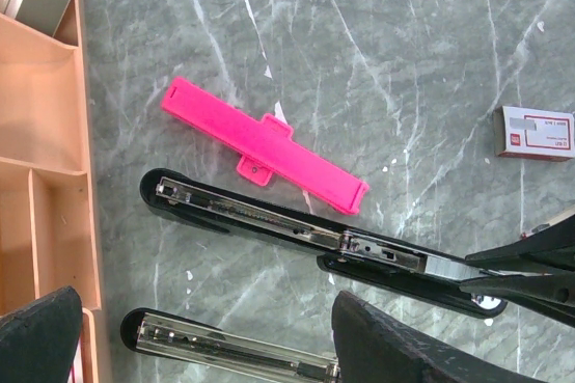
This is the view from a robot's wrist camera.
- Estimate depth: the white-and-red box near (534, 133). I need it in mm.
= 364
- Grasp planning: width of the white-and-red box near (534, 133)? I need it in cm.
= 4.1
